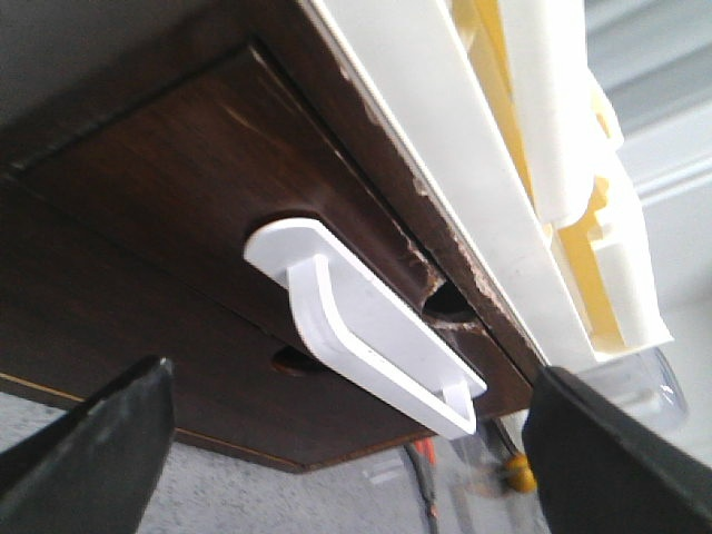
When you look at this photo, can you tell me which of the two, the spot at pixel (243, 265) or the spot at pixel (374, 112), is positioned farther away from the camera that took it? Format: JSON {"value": "spot at pixel (243, 265)"}
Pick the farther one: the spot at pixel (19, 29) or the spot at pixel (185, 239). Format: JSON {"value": "spot at pixel (185, 239)"}
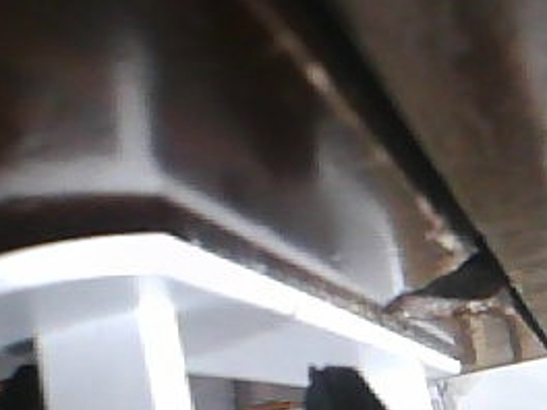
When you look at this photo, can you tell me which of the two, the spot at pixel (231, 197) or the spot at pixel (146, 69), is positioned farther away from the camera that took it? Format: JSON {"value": "spot at pixel (231, 197)"}
